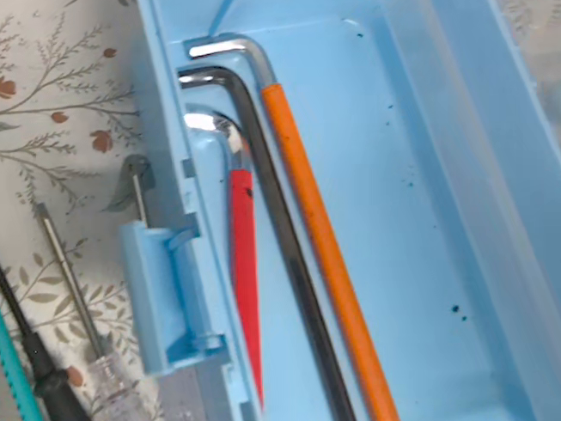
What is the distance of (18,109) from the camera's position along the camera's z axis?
264mm

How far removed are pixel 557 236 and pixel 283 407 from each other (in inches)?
5.04

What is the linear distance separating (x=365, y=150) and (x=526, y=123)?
71 mm

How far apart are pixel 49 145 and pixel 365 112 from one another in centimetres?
16.9

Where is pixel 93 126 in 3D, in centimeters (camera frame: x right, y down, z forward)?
(-9.2, -3.8, 27.7)

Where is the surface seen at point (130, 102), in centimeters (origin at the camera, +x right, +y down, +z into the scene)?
(-7.5, -5.1, 28.8)

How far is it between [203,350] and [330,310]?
9.7cm

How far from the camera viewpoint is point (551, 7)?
0.406 m

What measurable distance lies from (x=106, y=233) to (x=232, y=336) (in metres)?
0.090

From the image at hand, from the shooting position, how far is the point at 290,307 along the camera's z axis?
0.970 feet

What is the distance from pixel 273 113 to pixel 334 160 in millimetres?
39

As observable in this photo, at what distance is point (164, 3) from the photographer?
0.261 meters

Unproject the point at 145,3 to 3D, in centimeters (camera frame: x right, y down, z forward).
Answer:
(-5.3, -7.9, 22.9)

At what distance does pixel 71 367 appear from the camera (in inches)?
9.90

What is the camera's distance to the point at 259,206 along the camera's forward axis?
30.1cm

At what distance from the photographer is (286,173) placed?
12.21 inches

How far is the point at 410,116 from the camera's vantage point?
34.5 centimetres

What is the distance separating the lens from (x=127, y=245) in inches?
7.88
